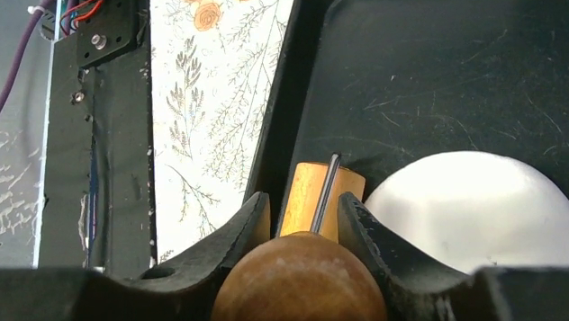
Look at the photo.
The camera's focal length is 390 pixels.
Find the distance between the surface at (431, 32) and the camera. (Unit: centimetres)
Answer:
23.9
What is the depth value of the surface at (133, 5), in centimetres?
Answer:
36.5
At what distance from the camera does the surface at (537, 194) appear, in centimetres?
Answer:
17.6
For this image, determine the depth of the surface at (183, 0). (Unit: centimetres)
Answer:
34.9
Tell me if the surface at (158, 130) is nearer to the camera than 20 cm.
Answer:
No.
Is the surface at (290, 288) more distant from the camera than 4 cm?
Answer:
Yes.
